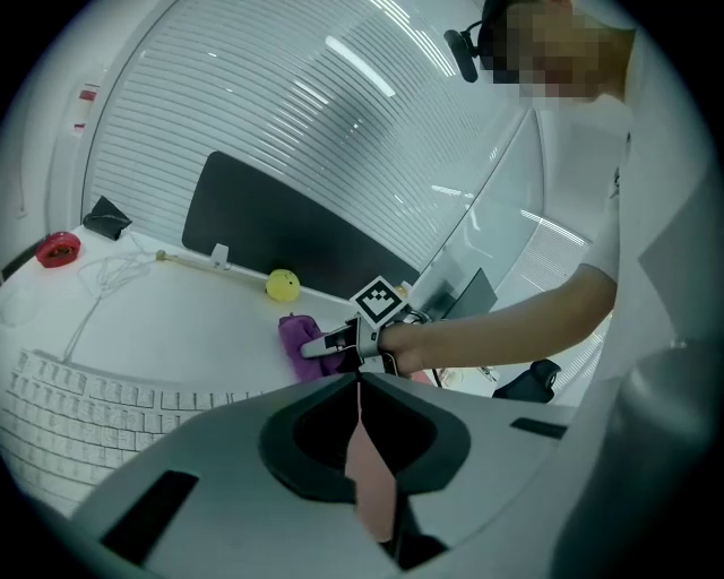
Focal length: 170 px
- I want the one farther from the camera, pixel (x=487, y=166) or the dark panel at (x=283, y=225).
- Looking at pixel (x=487, y=166) and the dark panel at (x=283, y=225), the one further back is pixel (x=487, y=166).
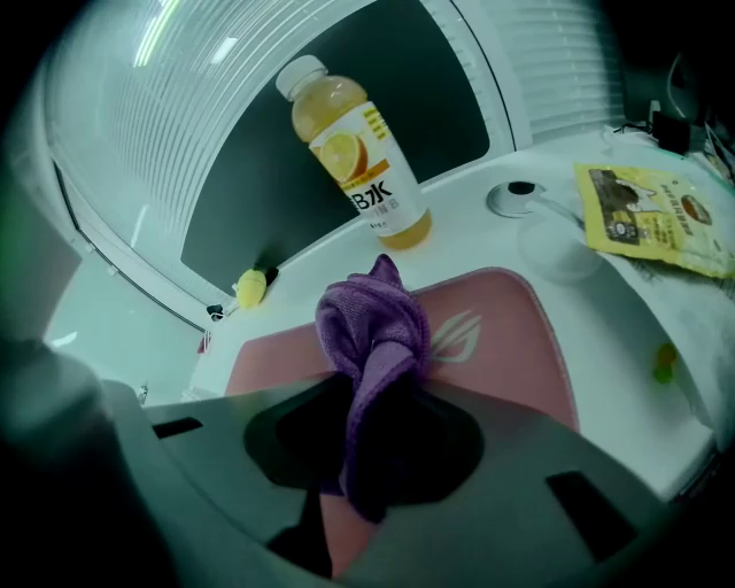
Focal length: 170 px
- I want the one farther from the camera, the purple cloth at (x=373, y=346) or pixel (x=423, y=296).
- Looking at the purple cloth at (x=373, y=346) and pixel (x=423, y=296), the one further back is pixel (x=423, y=296).
